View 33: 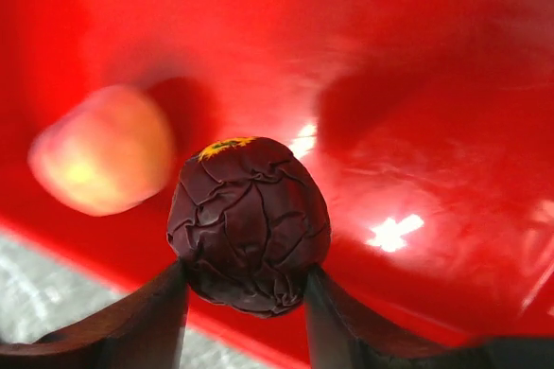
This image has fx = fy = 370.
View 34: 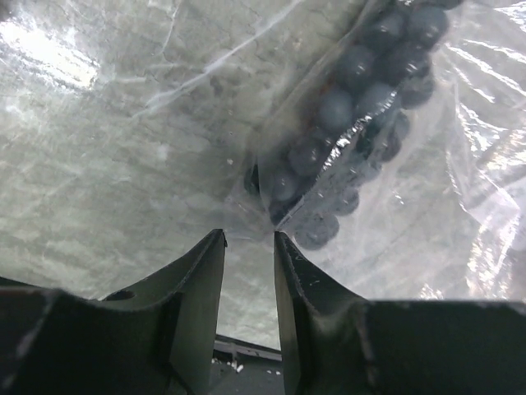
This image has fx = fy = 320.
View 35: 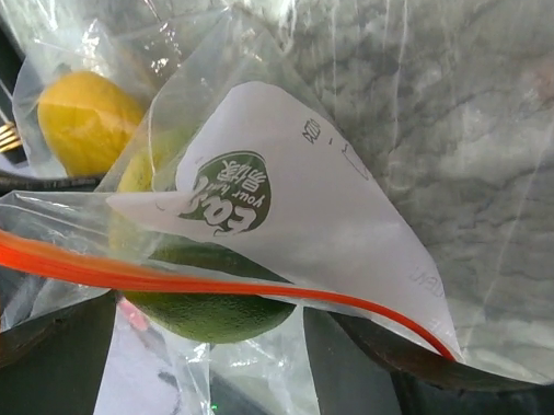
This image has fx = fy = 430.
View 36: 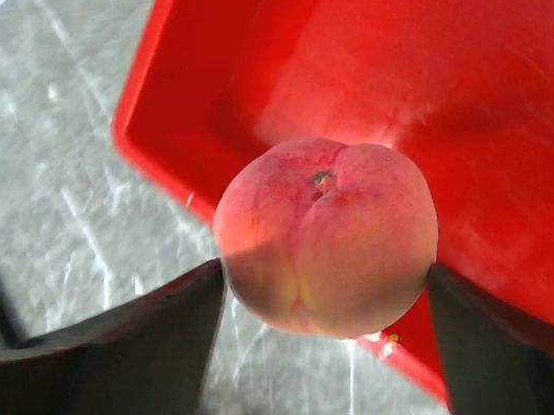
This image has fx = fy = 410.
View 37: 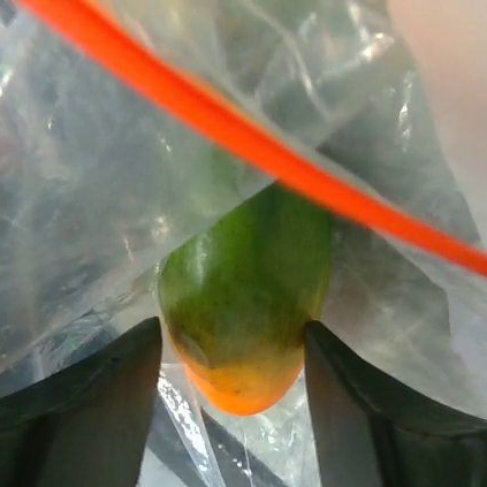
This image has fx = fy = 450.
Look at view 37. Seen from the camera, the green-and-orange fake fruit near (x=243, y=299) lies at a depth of 5 in.
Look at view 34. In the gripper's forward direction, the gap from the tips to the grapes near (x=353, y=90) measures 2 in.
